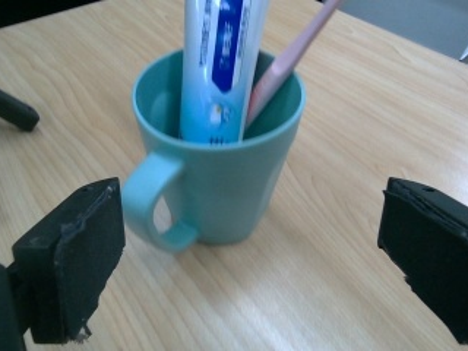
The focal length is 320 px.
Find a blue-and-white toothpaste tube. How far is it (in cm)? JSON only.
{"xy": [224, 22], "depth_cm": 14.9}
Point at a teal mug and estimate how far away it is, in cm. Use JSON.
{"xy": [214, 180], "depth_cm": 15.2}
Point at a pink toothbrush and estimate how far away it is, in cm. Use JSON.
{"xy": [284, 62], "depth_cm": 16.3}
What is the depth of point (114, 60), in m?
0.364
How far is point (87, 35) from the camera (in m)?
0.401
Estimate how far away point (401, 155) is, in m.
0.269
